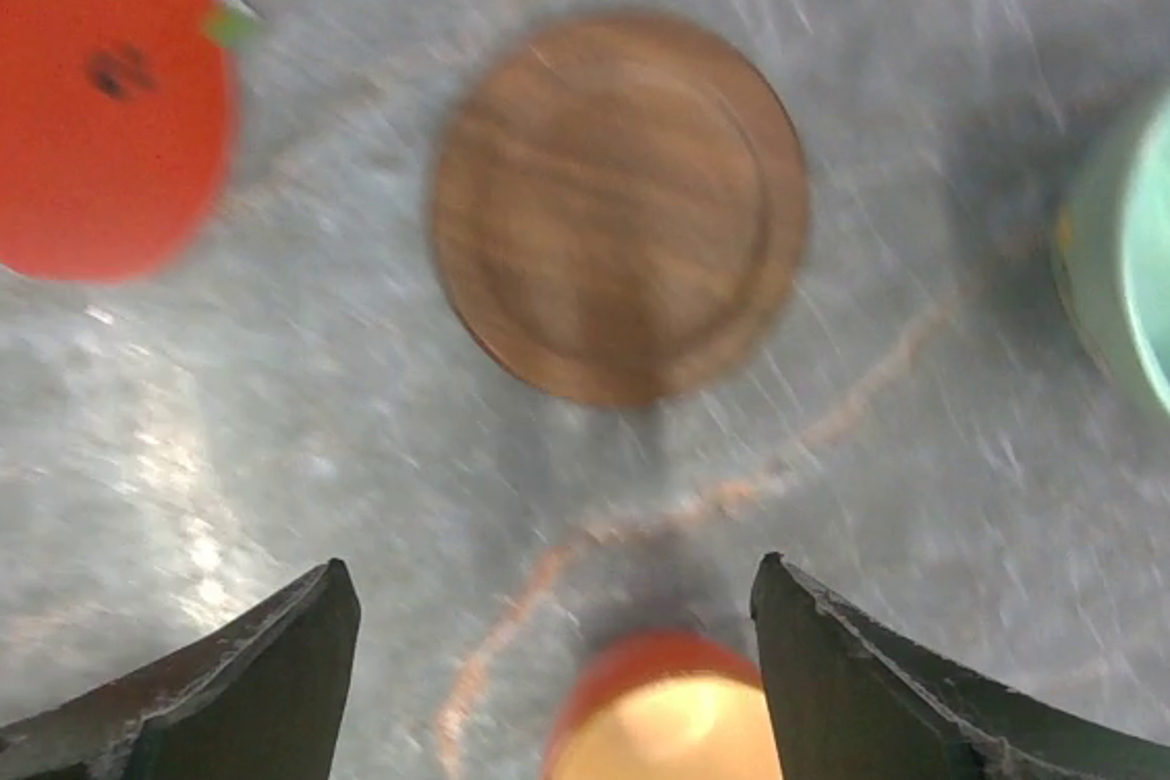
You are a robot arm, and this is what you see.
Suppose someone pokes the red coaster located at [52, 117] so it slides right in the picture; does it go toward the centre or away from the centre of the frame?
Toward the centre.
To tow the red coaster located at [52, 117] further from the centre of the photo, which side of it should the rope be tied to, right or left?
Left.
